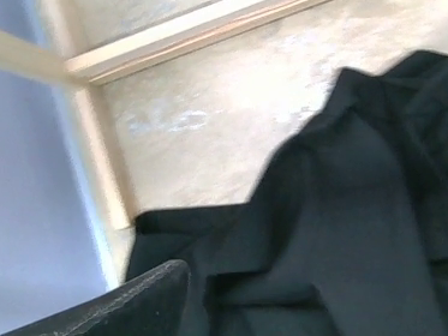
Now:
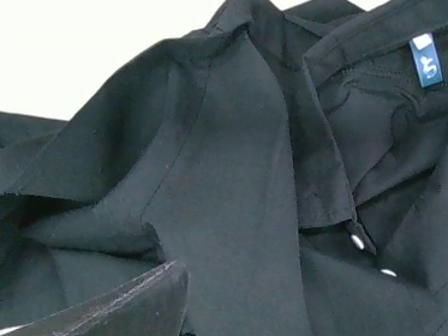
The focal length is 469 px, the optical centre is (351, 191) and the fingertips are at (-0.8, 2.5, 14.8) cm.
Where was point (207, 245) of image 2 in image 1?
[355, 290]
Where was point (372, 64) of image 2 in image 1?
out of view
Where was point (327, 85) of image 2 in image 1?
[431, 129]
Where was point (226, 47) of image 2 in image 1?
[339, 127]
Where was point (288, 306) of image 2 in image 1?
[430, 331]
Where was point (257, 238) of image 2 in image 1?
[394, 278]
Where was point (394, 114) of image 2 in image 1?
out of view
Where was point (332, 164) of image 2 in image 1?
[447, 200]
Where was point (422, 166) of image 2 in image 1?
out of view
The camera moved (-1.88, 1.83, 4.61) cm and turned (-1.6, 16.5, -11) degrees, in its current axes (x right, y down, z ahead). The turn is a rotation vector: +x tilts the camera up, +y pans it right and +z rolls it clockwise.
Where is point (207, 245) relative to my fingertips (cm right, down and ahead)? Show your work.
Match in image 1: (355, 290)
Lens distortion: small
With the camera's turn undone = (355, 290) rotated by (1.6, -16.5, 11) degrees = (199, 266)
Shift in y = 266 - 245 = 21 px
Pixels from centre = 266 - 191 = 75 px
Depth = (focal length · move down - pixels from centre · move ahead) / shift = (469 · 1.83 - 75 · 4.61) / 21 = (858.27 - 345.75) / 21 = 512.52 / 21 = 24.4 cm
Right of the camera = (x - centre x) · depth / focal length = (207 - 351) · 24.4 / 469 = -7.5 cm
Down from the camera = (y - centre y) · depth / focal length = (245 - 191) · 24.4 / 469 = 2.8 cm
Offset = (right, down, depth) - fingertips = (-7.5, 2.8, 24.4) - (-0.8, 2.5, 14.8) = (-6.7, 0.3, 9.6) cm
Would the fingertips close on that exact spot? no
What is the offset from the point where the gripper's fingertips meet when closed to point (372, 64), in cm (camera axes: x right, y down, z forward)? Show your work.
Match in image 1: out of view, so can't triangulate
Depth ≈ 34.4 cm
Right of the camera = (x - centre x) · depth / focal length = (372 - 351) · 34.4 / 469 = 1.5 cm
Down from the camera = (y - centre y) · depth / focal length = (64 - 191) · 34.4 / 469 = -9.3 cm
Offset = (right, down, depth) - fingertips = (1.5, -9.3, 34.4) - (-0.8, 2.5, 14.8) = (2.3, -11.8, 19.6) cm
Would the fingertips close on that exact spot? no
